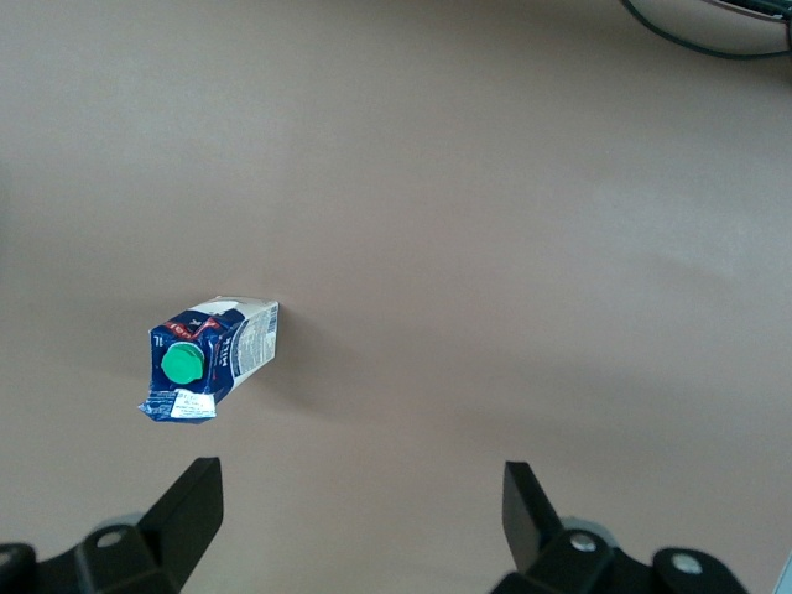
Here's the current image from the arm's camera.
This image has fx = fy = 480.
- the green cap aperture needed: 0.034 m
- the green cap observed depth: 0.384 m
